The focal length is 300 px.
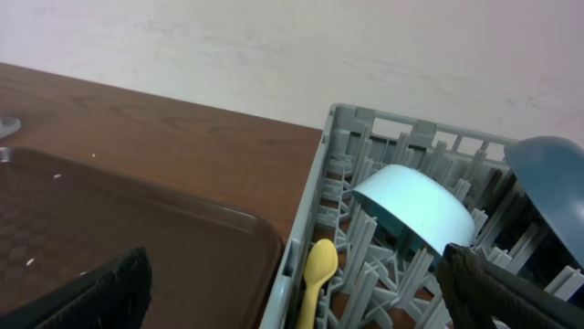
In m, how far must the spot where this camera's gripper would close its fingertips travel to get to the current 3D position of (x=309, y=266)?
0.197

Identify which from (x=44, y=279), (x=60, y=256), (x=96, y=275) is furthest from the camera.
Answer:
(x=60, y=256)

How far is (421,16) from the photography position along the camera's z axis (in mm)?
479

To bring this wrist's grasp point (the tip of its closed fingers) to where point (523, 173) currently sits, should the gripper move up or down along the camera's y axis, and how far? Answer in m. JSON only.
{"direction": "up", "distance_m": 0.026}

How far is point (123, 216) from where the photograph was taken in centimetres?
33.3

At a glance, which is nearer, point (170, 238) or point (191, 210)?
point (170, 238)

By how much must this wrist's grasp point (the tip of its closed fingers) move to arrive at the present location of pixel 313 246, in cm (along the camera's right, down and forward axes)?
(2.7, 5.6, 22.8)

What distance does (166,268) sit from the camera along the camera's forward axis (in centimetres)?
28.4

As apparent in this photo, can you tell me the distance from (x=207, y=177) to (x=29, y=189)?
205 mm

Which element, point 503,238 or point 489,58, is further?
point 489,58

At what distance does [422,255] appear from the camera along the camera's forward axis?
0.816 feet

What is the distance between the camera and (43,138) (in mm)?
443

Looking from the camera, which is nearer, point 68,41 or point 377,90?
point 377,90

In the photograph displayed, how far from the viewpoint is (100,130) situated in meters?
0.490

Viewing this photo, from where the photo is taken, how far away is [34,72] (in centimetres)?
66.7

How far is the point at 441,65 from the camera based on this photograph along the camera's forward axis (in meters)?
0.504

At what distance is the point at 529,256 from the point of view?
0.295 m

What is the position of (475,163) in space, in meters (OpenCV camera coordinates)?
(0.267, 0.000, 0.421)

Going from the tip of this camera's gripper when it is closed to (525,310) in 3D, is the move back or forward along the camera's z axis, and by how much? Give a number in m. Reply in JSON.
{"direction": "back", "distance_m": 0.034}

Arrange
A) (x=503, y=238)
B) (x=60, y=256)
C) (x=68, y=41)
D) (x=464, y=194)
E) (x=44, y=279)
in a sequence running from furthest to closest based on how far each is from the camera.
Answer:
(x=68, y=41)
(x=503, y=238)
(x=464, y=194)
(x=60, y=256)
(x=44, y=279)

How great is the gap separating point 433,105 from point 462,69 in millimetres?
72

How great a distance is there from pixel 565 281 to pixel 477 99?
364 mm

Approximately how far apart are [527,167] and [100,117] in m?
0.622

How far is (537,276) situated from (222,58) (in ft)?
1.904

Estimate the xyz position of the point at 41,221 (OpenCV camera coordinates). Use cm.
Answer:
(-26.1, 6.1, 30.9)

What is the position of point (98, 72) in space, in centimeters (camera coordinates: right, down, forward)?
(-42.9, -20.3, 66.0)

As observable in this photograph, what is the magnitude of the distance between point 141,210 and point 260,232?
5.57 inches
